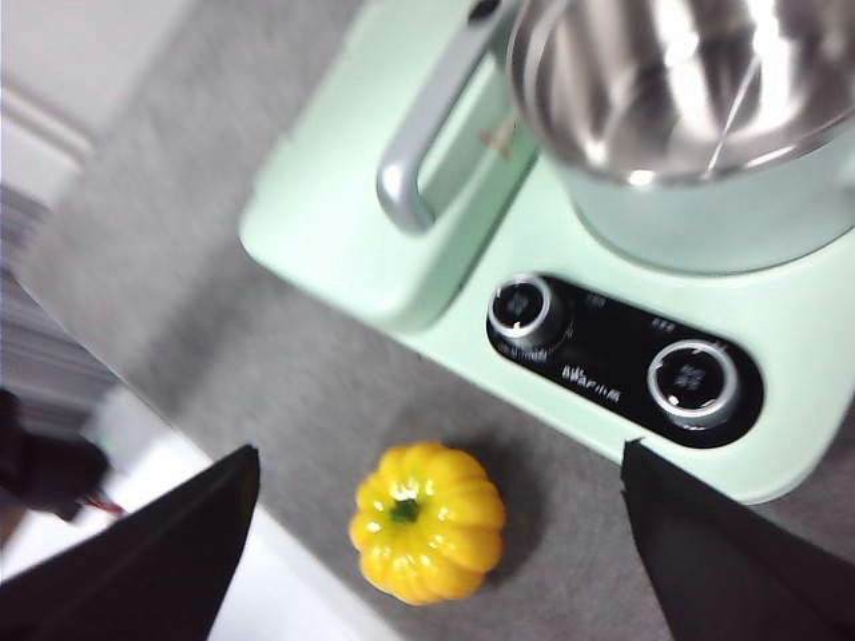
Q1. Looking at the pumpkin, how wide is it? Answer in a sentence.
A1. It's about 0.079 m across.

